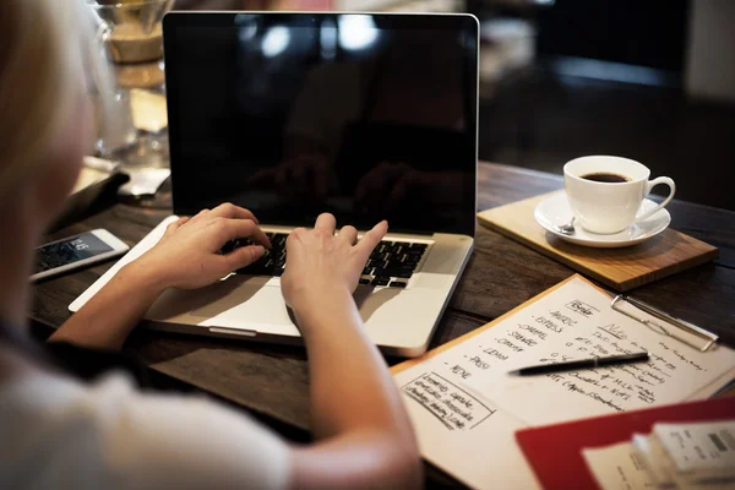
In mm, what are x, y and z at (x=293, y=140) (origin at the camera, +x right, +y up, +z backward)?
(-113, 160, -1068)

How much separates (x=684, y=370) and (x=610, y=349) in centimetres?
8

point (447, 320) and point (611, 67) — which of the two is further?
point (611, 67)

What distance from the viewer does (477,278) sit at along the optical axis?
0.99 m

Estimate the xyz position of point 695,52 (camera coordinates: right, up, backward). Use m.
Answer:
(1.86, 1.10, -3.98)

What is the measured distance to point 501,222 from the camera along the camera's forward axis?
1111mm

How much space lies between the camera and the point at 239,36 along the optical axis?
1049 millimetres

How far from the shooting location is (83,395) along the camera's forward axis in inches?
17.4

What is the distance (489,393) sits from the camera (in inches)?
29.2

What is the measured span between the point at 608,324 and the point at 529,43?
3795 millimetres

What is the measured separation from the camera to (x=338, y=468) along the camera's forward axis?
21.5 inches

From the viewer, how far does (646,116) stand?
151 inches

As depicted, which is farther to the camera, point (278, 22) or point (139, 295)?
point (278, 22)

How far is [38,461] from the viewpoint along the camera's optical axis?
0.42 meters

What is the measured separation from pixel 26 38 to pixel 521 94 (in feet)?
13.2

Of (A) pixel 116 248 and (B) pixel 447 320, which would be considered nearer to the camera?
(B) pixel 447 320

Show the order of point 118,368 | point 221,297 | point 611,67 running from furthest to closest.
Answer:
1. point 611,67
2. point 221,297
3. point 118,368

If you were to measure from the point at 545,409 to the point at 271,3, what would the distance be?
108 inches

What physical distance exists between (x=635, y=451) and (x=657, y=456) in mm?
21

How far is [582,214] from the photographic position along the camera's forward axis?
40.2 inches

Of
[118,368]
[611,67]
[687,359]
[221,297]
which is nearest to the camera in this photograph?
[118,368]

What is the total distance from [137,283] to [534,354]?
0.49 meters

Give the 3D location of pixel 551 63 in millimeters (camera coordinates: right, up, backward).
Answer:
(1220, 1204, -4633)
